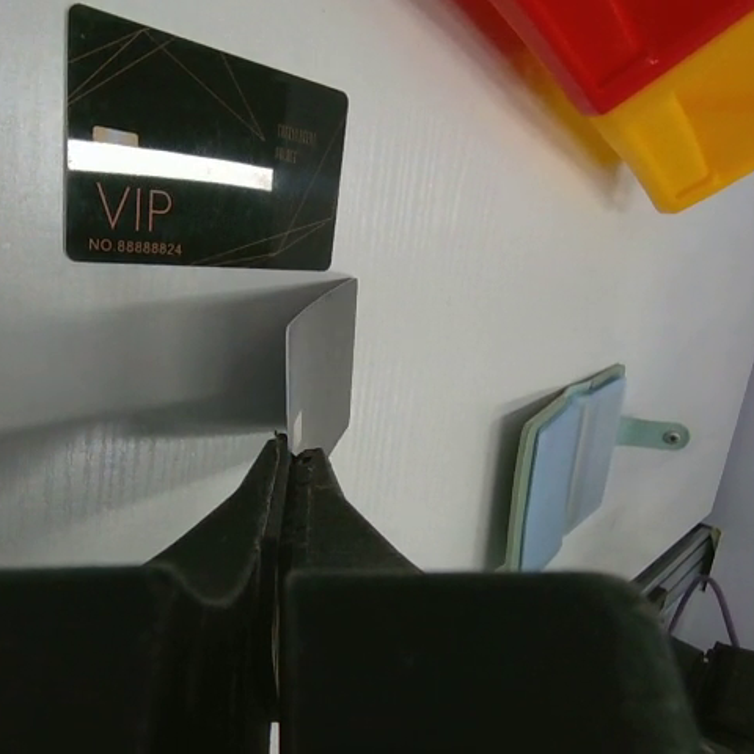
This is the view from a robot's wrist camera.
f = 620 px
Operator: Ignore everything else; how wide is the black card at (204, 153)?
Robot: 53 mm
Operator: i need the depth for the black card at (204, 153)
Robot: 158 mm
